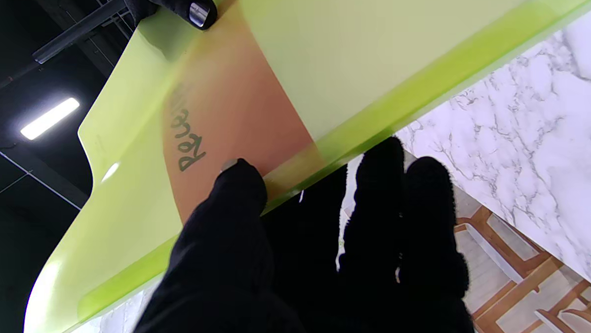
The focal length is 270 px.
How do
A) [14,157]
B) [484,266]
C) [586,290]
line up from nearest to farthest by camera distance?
[586,290], [484,266], [14,157]

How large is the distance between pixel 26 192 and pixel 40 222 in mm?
354

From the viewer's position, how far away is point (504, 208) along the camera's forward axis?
1.289 ft

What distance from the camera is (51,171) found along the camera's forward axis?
2.64 m

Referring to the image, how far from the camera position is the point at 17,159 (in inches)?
94.31

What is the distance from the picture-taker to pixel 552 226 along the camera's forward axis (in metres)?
0.32

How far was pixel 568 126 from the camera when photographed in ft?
0.79

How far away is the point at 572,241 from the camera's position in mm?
306

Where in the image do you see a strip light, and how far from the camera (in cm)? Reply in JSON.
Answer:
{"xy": [49, 118], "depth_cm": 284.5}

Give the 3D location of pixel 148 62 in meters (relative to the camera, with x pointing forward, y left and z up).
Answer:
(0.218, 0.119, 0.084)

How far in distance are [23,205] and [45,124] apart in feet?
2.78

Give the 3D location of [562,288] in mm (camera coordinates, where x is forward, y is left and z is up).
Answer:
(412, -416, -190)

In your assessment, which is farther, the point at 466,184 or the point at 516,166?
the point at 466,184

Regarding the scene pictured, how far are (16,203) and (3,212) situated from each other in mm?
114

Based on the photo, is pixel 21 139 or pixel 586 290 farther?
pixel 21 139

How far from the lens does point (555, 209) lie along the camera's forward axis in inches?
12.04

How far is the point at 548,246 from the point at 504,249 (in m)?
0.15

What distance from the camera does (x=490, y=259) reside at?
0.49m
